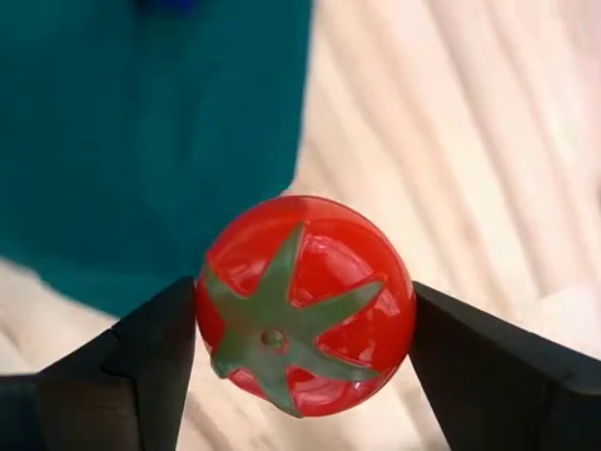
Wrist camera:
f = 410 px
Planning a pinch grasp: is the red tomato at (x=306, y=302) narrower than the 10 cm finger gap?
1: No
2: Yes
2: Yes
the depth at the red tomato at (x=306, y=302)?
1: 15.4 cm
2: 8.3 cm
2: 8.3 cm
